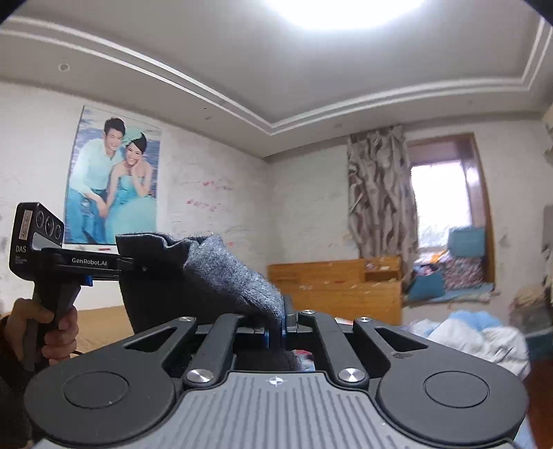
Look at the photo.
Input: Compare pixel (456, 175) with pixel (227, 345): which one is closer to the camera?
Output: pixel (227, 345)
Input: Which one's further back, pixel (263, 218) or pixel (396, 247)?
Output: pixel (263, 218)
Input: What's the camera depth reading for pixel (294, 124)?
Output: about 255 centimetres
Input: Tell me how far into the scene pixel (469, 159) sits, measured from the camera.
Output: about 232 centimetres
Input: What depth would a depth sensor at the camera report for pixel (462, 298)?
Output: about 216 centimetres
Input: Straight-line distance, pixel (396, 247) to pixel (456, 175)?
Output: about 118 centimetres
